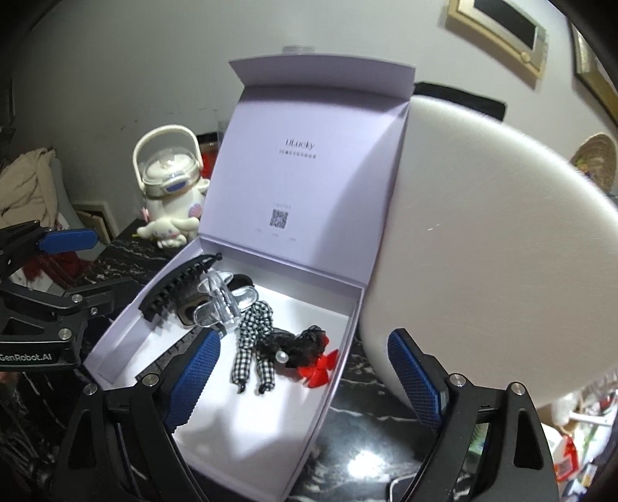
Input: Depth reading at the spot at pixel x=354, y=399?
A) 20.9 cm B) 44.1 cm
Output: A
Input: Measure how far the spot at pixel x=279, y=366 and the spot at pixel x=324, y=316 are from each other.
A) 4.6 cm B) 8.1 cm
Output: B
Input: depth of the spot at pixel x=293, y=343
A) 4.1 cm B) 19.5 cm C) 9.0 cm
Output: B
Input: Distance of the spot at pixel x=136, y=371 from the lens?
A) 20.1 cm B) 11.4 cm
Output: A
Input: What is the true 3D distance from the spot at pixel x=372, y=119 to the spot at pixel x=245, y=312?
A) 10.5 cm B) 16.5 cm C) 6.7 cm D) 25.7 cm
Output: D
Input: How far back from the lens is the spot at pixel x=279, y=366?
A) 23.0 cm B) 13.5 cm
Output: A
Input: Which of these two is further from the camera: the spot at pixel x=372, y=119, the spot at pixel x=324, y=316?
A) the spot at pixel x=324, y=316 B) the spot at pixel x=372, y=119
Output: A
Input: how far away is the spot at pixel x=245, y=312 from the camera in this shot
A) 102.9 cm B) 12.3 cm C) 24.9 cm D) 50.7 cm
Output: C
